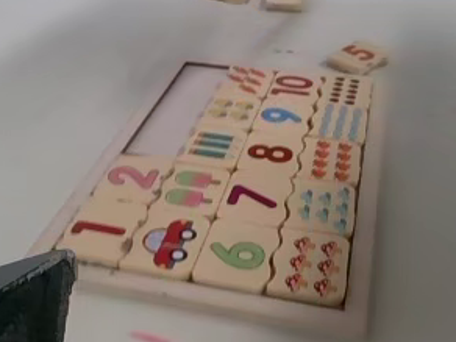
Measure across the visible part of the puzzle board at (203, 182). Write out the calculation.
Physical size ≈ 12.8 cm
Edges: (96, 166), (375, 210)
Apparent size = √((375 − 96)² + (210 − 166)²) = 282 px
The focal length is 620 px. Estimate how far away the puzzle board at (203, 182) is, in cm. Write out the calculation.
Distance from the camera = focal length × physical size / apparent size = 620 × 12.8 / 282 = 28.1 cm
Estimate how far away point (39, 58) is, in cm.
38.5
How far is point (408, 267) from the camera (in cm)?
24.1
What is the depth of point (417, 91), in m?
0.36
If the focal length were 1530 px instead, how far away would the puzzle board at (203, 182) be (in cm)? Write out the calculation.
Distance from the camera = focal length × physical size / apparent size = 1530 × 12.8 / 282 = 69.4 cm
